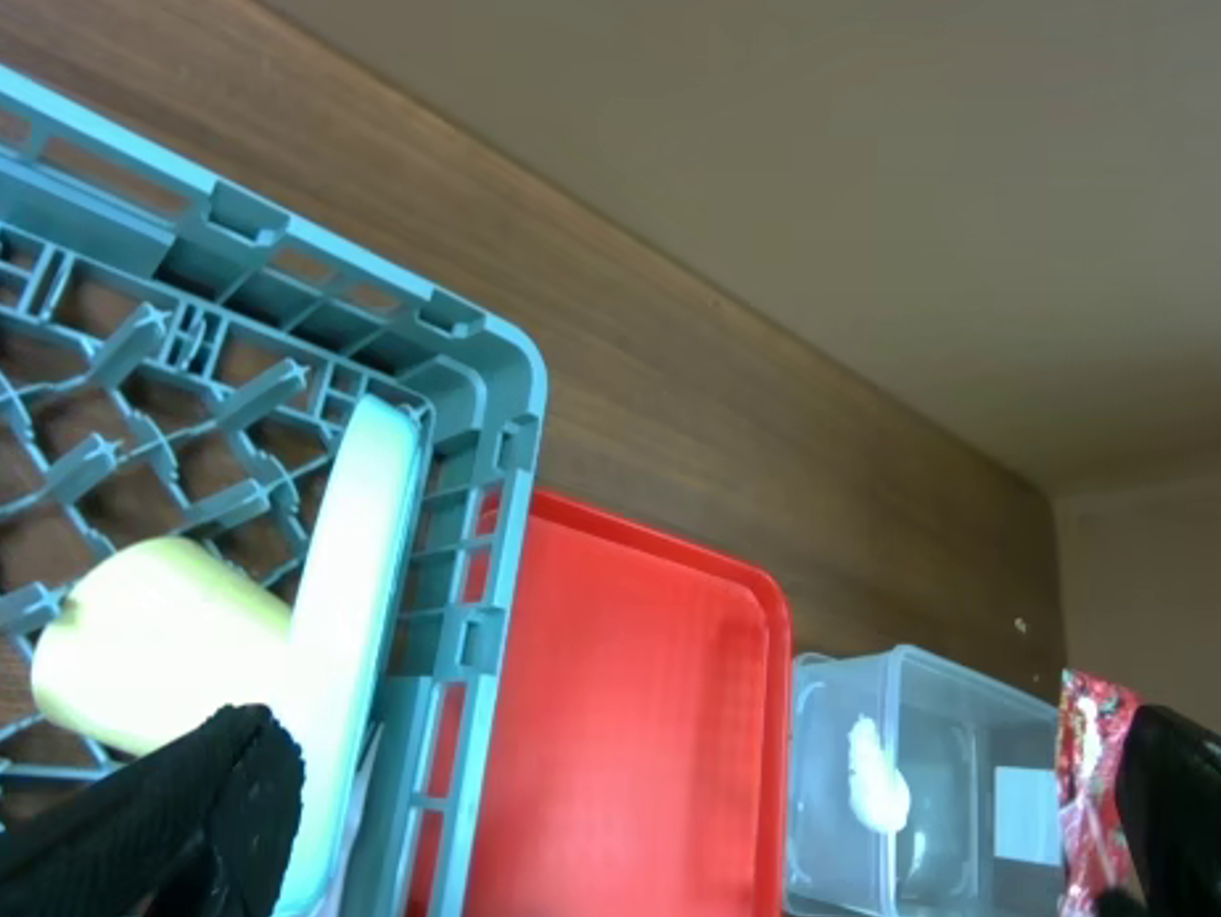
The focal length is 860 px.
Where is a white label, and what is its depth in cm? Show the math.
Position in the image: (1029, 791)
Edges: (1028, 770), (1028, 860)
Span in pixels = 860 - 770 = 90 px
True span ≈ 7.5 cm
Depth = focal length * true span / span in pixels = 860 * 7.5 / 90 = 71.7 cm
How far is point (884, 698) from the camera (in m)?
0.588
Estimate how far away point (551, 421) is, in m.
0.544
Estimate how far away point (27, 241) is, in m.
0.351
